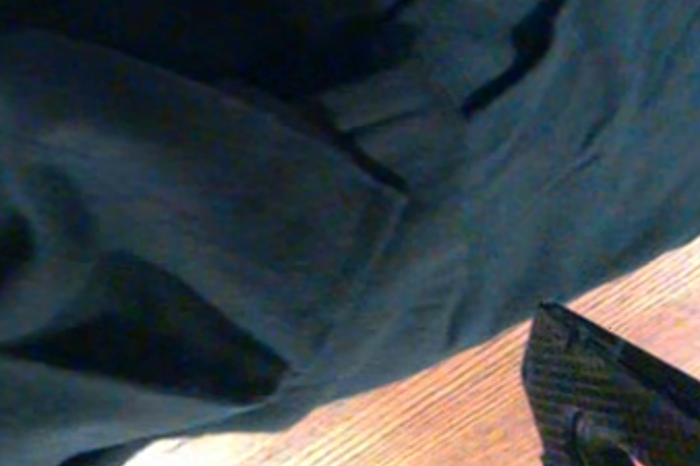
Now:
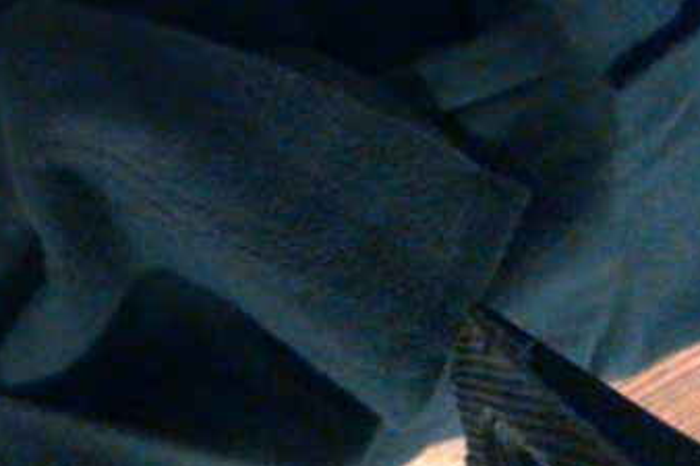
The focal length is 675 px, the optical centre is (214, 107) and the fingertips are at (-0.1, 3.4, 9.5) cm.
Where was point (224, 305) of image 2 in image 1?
[170, 278]
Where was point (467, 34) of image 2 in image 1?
[362, 72]
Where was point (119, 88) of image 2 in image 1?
[101, 105]
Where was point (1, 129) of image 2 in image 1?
out of view
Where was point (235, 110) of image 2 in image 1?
[193, 127]
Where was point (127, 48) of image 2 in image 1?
[104, 68]
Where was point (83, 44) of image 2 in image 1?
[70, 63]
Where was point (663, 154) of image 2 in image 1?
[502, 170]
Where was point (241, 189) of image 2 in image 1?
[194, 188]
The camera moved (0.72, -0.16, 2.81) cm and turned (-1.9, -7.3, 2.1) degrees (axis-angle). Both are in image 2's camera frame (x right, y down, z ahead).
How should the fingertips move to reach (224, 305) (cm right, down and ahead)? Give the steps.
Same point in image 1: (170, 278)
Lens distortion: small
With the camera's turn undone = (170, 278) rotated by (1.9, 7.3, -2.1) degrees = (262, 254)
Disparity in y = 254 - 305 = -51 px
Pixels from centre = 254 - 107 = 147 px
Depth = (focal length * move down - pixels from centre * move ahead) / disparity = (675 * (-0.16) - 147 * 2.81) / (-51) = (-108 - 413.07) / (-51) = -521.07 / (-51) = 10.2 cm
Right of the camera = (x - centre x) * depth / focal length = (224 - 214) * 10.2 / 675 = 0.2 cm
Down from the camera = (y - centre y) * depth / focal length = (305 - 107) * 10.2 / 675 = 3.0 cm
From the fingertips = (right, down, depth) - fingertips = (0.2, 3.0, 10.2) - (-0.1, 3.4, 9.5) = (0.3, -0.4, 0.7) cm
Would the fingertips close on that exact spot? maybe
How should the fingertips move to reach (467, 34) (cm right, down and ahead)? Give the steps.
Same point in image 1: (362, 72)
Lens distortion: small, but there's too little parallax to triangulate reliably
Estimated depth: about 11.0 cm
Right of the camera = (x - centre x) * depth / focal length = (467 - 214) * 11.0 / 675 = 4.1 cm
Down from the camera = (y - centre y) * depth / focal length = (34 - 107) * 11.0 / 675 = -1.2 cm
From the fingertips = (right, down, depth) - fingertips = (4.1, -1.2, 11.0) - (-0.1, 3.4, 9.5) = (4.2, -4.6, 1.5) cm
Would the fingertips close on that exact spot? no
